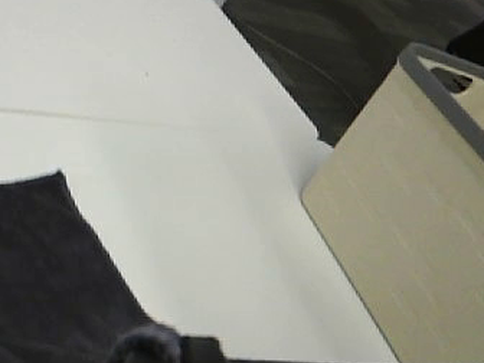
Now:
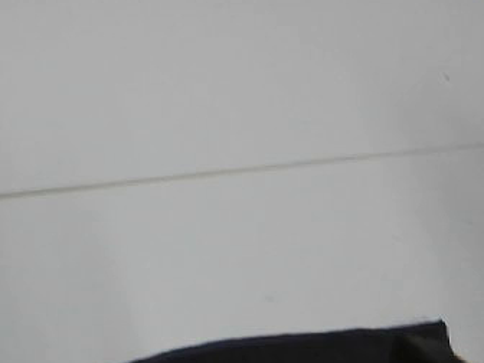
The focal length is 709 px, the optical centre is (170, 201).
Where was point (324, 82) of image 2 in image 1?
[31, 53]
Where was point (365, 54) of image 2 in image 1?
[73, 42]
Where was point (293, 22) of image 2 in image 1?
[5, 4]
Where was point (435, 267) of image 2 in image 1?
[120, 206]
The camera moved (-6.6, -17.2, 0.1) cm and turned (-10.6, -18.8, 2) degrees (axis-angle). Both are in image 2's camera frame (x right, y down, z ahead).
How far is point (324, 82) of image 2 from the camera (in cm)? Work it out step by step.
Match in image 1: (31, 53)
Lens distortion: small
With the camera's turn undone = (31, 53) rotated by (10.6, 18.8, -2) degrees = (258, -88)
Parallax in y = -88 − 82 = -170 px
Pixels from centre = -88 − 201 = -289 px
Depth = (focal length × move down − pixels from centre × move ahead) ÷ parallax = (709 × (-17.2) − (-289) × 0.1) ÷ (-170) = (-12194.8 − (-28.9)) ÷ (-170) = -12165.9 ÷ (-170) = 71.6 cm
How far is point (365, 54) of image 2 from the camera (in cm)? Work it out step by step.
Match in image 1: (73, 42)
Lens distortion: small
With the camera's turn undone = (73, 42) rotated by (10.6, 18.8, -2) degrees = (301, -107)
Parallax in y = -107 − 54 = -161 px
Pixels from centre = -107 − 201 = -308 px
Depth = (focal length × move down − pixels from centre × move ahead) ÷ parallax = (709 × (-17.2) − (-308) × 0.1) ÷ (-161) = (-12194.8 − (-30.8)) ÷ (-161) = -12164 ÷ (-161) = 75.6 cm
